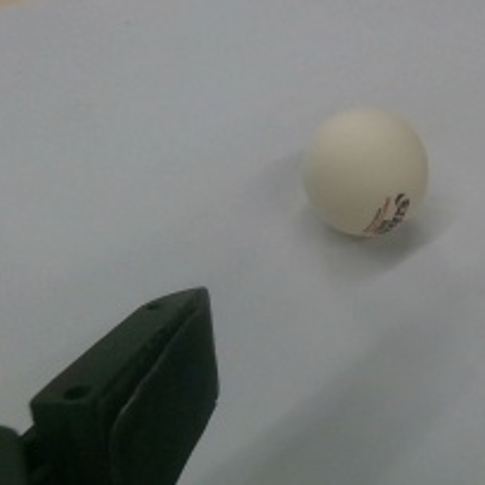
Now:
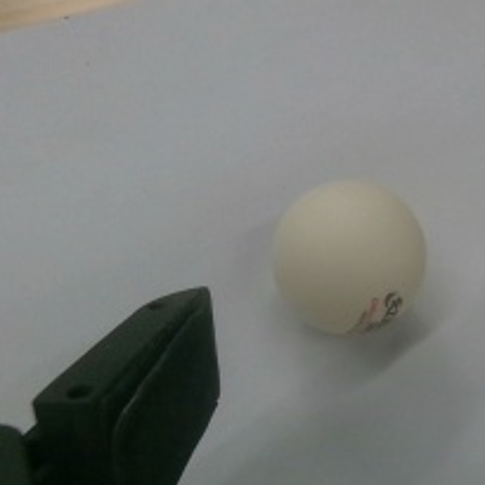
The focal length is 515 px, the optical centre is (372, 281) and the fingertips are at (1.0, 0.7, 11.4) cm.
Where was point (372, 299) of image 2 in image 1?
[386, 198]
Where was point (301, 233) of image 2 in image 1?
[326, 150]
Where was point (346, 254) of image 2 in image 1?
[364, 163]
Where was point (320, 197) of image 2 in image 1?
[342, 120]
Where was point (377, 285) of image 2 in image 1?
[389, 188]
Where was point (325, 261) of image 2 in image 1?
[347, 169]
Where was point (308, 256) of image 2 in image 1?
[333, 166]
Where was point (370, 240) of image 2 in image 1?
[384, 152]
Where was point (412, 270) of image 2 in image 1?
[417, 179]
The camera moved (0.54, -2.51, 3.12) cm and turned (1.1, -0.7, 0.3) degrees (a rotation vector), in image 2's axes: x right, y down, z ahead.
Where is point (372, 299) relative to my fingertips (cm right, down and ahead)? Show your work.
In image 1: (386, 198)
Lens distortion: small
With the camera's turn undone = (386, 198) rotated by (-1.1, 0.7, -0.3) degrees = (392, 208)
Disparity in y = 208 - 299 = -91 px
Pixels from centre = 208 - 281 = -73 px
Depth = (focal length * move down - pixels from centre * move ahead) / disparity = (515 * (-2.51) - (-73) * 3.12) / (-91) = (-1292.65 - (-227.76)) / (-91) = -1064.89 / (-91) = 11.7 cm
Right of the camera = (x - centre x) * depth / focal length = (372 - 372) * 11.7 / 515 = 0.0 cm
Down from the camera = (y - centre y) * depth / focal length = (299 - 281) * 11.7 / 515 = 0.4 cm
From the fingertips = (right, down, depth) - fingertips = (0.0, 0.4, 11.7) - (1.0, 0.7, 11.4) = (-1.0, -0.3, 0.3) cm
Would the fingertips close on that exact spot? yes
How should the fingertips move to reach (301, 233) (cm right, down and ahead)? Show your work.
In image 1: (326, 150)
Lens distortion: small
With the camera's turn undone = (326, 150) rotated by (-1.1, 0.7, -0.3) degrees = (332, 161)
Disparity in y = 161 - 233 = -72 px
Pixels from centre = 161 - 281 = -120 px
Depth = (focal length * move down - pixels from centre * move ahead) / disparity = (515 * (-2.51) - (-120) * 3.12) / (-72) = (-1292.65 - (-374.4)) / (-72) = -918.25 / (-72) = 12.8 cm
Right of the camera = (x - centre x) * depth / focal length = (301 - 372) * 12.8 / 515 = -1.8 cm
Down from the camera = (y - centre y) * depth / focal length = (233 - 281) * 12.8 / 515 = -1.2 cm
From the fingertips = (right, down, depth) - fingertips = (-1.8, -1.2, 12.8) - (1.0, 0.7, 11.4) = (-2.8, -1.9, 1.4) cm
Would the fingertips close on that exact spot? no
